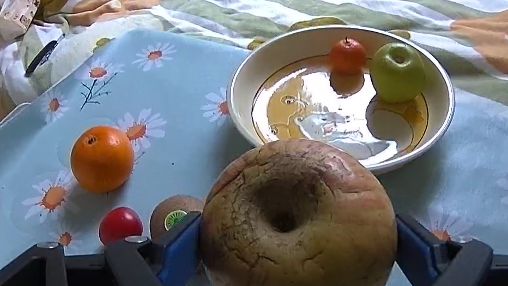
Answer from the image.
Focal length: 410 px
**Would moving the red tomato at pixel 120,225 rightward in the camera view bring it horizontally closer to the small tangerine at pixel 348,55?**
Yes.

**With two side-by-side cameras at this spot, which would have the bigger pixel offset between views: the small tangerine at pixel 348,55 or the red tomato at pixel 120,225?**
The red tomato.

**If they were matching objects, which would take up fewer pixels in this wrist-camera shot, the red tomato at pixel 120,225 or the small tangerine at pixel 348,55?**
The small tangerine.

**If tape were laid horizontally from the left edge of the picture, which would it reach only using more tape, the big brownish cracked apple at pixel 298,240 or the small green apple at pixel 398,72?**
The small green apple.

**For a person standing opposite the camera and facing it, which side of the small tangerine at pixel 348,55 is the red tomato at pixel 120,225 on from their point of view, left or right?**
Right.

